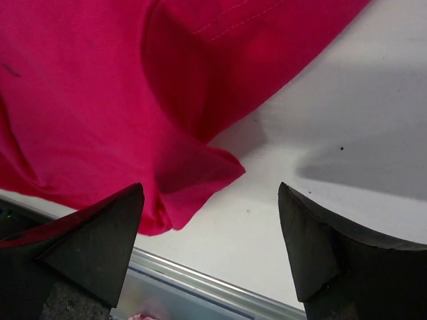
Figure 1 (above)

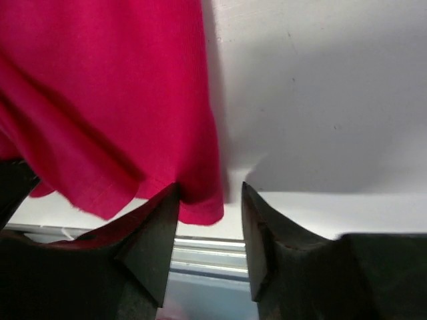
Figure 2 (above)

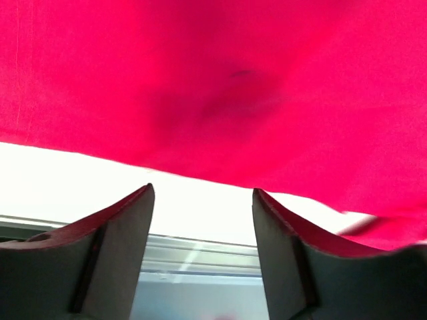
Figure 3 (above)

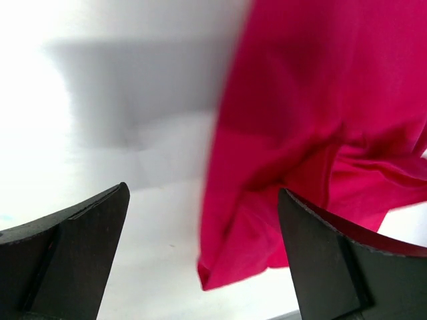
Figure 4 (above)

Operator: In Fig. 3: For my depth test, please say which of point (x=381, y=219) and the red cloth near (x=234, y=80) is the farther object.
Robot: point (x=381, y=219)
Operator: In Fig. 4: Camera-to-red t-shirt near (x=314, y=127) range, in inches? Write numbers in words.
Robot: seven inches
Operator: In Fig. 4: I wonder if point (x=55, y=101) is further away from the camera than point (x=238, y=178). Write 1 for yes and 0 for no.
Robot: 0
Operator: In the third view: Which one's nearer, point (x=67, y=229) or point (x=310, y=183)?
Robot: point (x=67, y=229)
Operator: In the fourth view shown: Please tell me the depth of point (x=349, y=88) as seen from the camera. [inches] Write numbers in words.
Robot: seven inches
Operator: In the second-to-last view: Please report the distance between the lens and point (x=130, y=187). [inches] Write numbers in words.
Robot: nine inches
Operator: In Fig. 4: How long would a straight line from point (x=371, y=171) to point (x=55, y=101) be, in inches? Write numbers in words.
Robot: eight inches
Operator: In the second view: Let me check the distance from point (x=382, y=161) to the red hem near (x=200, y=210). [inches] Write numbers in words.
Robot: four inches
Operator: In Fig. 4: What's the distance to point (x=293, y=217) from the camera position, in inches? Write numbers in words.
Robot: five inches
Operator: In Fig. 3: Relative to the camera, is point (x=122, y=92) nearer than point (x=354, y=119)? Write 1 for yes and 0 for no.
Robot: 1
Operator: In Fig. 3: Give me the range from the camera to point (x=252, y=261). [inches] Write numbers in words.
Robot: fourteen inches
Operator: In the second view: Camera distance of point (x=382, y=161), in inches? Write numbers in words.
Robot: five inches
